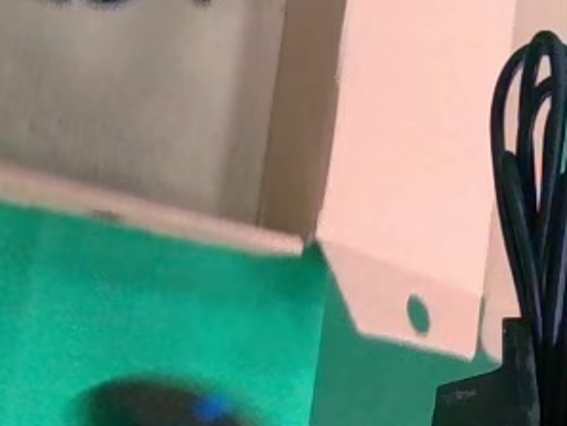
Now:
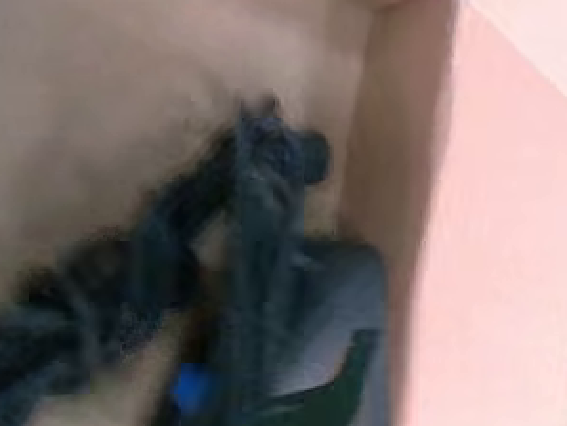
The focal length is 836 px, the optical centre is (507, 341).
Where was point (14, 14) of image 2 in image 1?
out of view
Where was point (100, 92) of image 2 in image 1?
out of view
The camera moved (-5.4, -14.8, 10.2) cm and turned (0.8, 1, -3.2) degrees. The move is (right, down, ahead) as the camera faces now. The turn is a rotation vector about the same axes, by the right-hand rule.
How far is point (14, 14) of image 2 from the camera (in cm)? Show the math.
In image 1: out of view, so can't triangulate
Depth ≈ 25.7 cm
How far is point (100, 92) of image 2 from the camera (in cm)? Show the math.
In image 1: out of view, so can't triangulate
Depth ≈ 27.5 cm
